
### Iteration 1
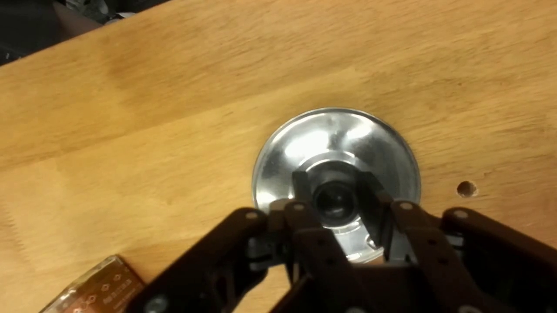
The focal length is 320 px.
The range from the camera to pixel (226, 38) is 0.186 metres.
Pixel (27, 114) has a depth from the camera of 0.216 metres.
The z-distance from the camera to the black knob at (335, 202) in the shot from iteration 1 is 0.167 metres.
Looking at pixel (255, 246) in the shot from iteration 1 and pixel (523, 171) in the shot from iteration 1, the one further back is pixel (523, 171) in the shot from iteration 1.

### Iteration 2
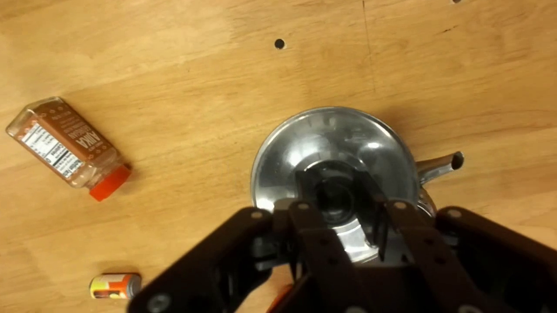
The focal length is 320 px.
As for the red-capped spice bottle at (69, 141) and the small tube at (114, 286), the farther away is the small tube.

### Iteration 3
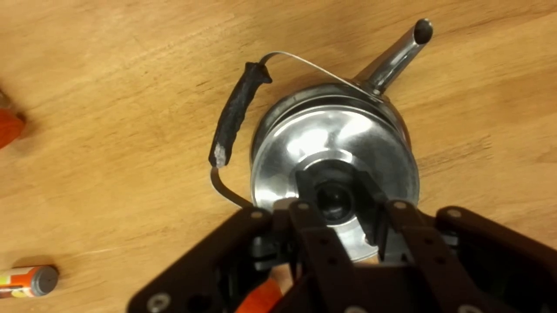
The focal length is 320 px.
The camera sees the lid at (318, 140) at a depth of 0.176 metres.
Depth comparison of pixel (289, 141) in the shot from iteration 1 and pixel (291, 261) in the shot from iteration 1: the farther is pixel (289, 141) in the shot from iteration 1.
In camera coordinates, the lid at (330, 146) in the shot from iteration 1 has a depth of 0.177 metres.
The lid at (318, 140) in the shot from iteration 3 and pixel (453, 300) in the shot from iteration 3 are 0.113 metres apart.
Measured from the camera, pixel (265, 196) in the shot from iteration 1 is 0.189 metres away.
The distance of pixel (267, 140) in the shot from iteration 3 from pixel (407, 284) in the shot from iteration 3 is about 0.111 metres.
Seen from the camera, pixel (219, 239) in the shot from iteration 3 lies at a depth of 0.104 metres.
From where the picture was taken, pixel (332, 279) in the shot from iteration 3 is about 0.079 metres away.
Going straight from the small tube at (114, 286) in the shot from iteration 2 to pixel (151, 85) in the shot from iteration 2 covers 0.256 metres.
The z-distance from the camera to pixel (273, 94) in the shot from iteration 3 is 0.266 metres.
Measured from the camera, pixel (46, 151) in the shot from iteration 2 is 0.303 metres away.
